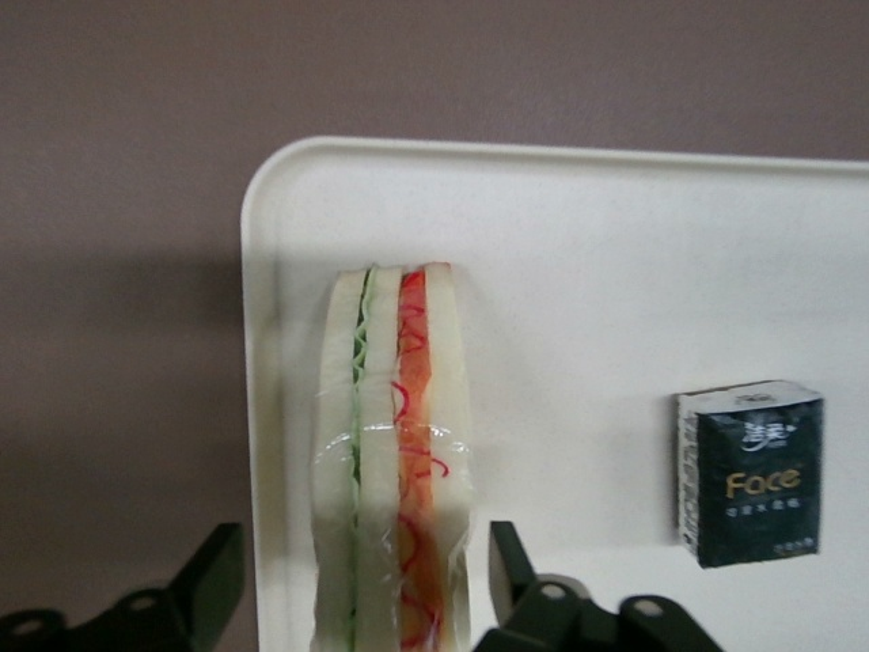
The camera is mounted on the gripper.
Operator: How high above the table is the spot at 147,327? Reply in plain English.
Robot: It's 0 millimetres up.
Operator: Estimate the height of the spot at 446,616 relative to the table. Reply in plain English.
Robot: It's 92 millimetres up.
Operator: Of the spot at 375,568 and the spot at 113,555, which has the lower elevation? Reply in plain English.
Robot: It's the spot at 113,555.
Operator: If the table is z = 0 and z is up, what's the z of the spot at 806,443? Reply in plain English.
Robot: Its height is 32 millimetres.
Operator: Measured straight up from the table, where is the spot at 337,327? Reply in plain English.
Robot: It's 48 millimetres up.
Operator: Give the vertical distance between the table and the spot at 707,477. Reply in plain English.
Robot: Its height is 31 millimetres.
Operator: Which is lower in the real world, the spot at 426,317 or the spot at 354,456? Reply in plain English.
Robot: The spot at 426,317 is lower.
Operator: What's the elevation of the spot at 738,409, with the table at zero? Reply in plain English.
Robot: Its height is 29 millimetres.
